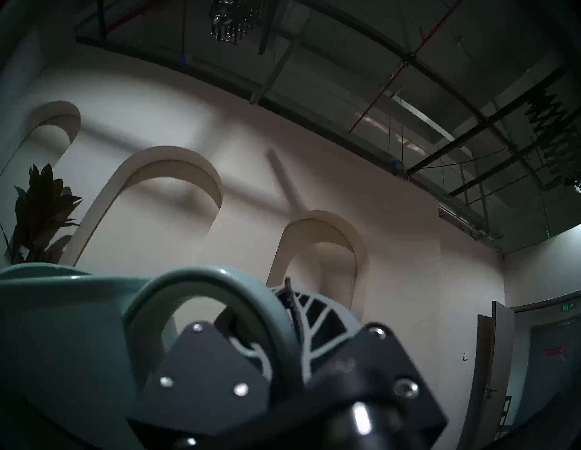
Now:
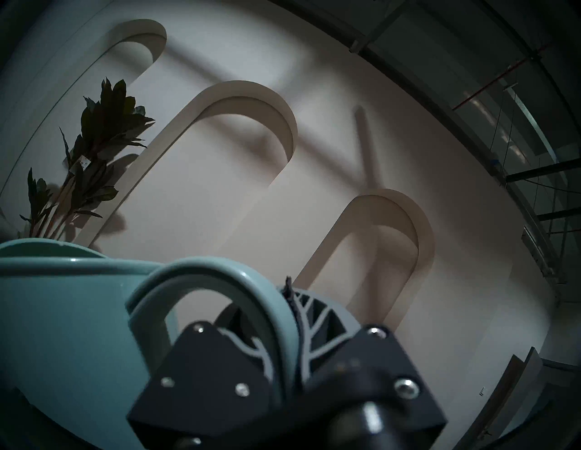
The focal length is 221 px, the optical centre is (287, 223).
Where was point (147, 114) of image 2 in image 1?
[74, 194]
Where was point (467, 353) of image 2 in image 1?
[432, 328]
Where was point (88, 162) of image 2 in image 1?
[27, 251]
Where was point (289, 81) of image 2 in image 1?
[202, 139]
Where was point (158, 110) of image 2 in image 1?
[83, 187]
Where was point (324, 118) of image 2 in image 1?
[242, 165]
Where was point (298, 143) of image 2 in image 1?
[225, 191]
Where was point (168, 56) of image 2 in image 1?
[84, 134]
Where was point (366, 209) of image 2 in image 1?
[300, 232]
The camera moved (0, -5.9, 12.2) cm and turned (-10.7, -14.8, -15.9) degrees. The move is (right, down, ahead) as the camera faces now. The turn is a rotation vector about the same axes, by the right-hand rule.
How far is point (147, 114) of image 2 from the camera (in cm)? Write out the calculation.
Match in image 1: (74, 194)
Lens distortion: too large to triangulate
Depth ≈ 139.0 cm
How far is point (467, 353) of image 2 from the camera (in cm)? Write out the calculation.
Match in image 1: (432, 328)
Lens distortion: too large to triangulate
Depth ≈ 152.5 cm
